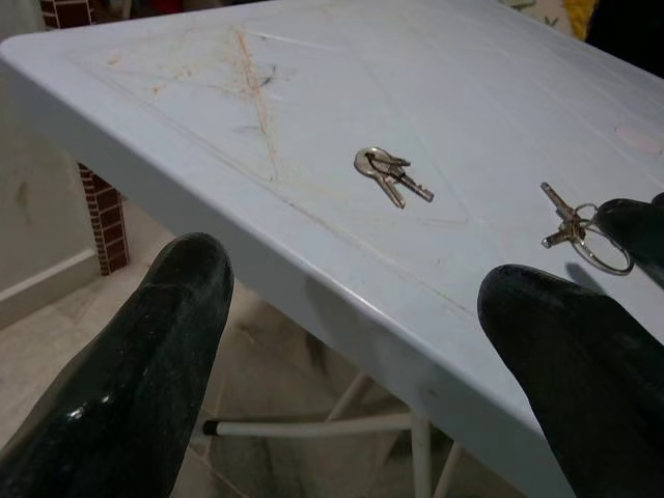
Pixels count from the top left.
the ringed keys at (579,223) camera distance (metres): 0.27
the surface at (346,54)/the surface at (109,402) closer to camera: surface at (109,402)
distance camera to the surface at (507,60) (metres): 0.51
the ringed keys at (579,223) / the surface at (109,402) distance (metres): 0.28
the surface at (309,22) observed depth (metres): 0.41
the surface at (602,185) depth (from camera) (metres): 0.32
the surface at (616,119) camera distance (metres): 0.46
